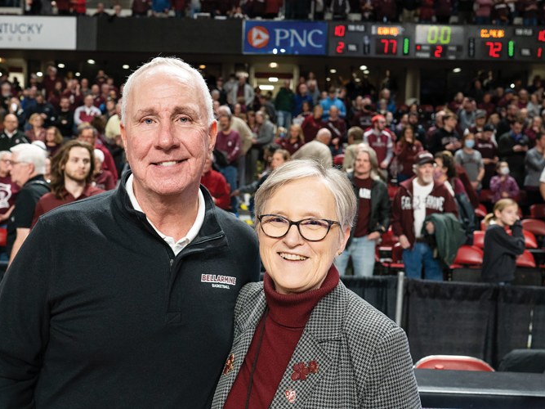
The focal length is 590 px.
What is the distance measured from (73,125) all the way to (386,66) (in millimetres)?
11277

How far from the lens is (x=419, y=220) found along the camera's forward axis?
643 cm

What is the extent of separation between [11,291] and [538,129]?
12309mm

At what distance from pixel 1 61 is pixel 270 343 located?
2074 cm

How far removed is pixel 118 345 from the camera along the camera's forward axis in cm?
153

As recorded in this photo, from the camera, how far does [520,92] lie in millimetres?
14684

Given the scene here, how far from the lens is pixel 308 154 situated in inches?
291

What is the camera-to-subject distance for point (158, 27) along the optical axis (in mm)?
16338

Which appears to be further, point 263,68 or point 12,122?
point 263,68

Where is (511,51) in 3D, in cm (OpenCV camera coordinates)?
(649, -416, 1601)

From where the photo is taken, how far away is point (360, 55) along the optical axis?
613 inches

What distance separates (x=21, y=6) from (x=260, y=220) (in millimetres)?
18616

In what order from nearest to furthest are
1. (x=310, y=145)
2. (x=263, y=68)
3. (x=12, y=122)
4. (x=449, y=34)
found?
(x=310, y=145) → (x=12, y=122) → (x=449, y=34) → (x=263, y=68)

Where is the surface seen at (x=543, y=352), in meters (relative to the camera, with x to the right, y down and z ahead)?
(1.55, 0.84, 3.37)

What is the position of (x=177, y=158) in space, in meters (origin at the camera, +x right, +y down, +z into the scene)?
(-0.26, -0.13, 1.63)

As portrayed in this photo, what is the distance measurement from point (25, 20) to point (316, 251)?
55.4 ft

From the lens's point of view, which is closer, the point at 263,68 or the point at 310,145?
the point at 310,145

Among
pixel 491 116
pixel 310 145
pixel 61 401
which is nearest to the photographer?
pixel 61 401

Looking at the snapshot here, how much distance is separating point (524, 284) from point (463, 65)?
45.6 feet

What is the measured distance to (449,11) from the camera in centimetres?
1669

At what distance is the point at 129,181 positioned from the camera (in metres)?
1.74

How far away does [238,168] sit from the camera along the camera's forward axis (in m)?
10.3

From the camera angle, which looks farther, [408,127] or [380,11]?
[380,11]
